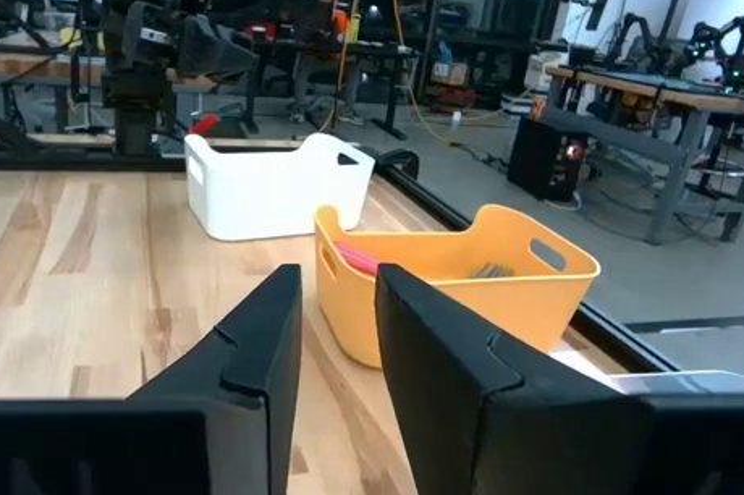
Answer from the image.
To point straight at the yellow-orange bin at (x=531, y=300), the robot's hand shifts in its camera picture down.
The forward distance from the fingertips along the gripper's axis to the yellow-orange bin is 0.221 metres.
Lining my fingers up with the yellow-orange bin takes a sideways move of 0.148 metres to the right.
